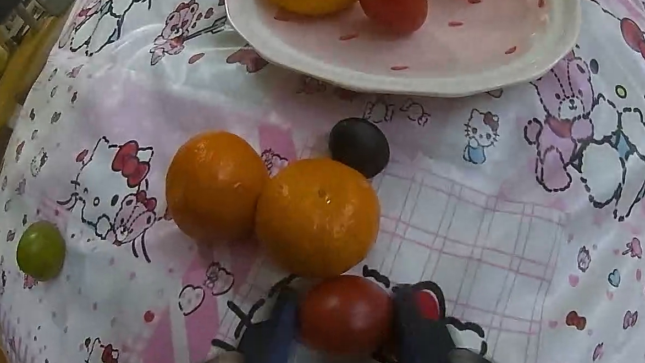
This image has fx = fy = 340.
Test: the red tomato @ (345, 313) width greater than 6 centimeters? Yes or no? No.
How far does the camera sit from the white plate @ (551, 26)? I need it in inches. 5.1 inches.
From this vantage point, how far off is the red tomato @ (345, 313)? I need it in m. 0.101 meters.
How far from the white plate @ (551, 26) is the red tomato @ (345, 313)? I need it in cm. 16.5 centimeters.
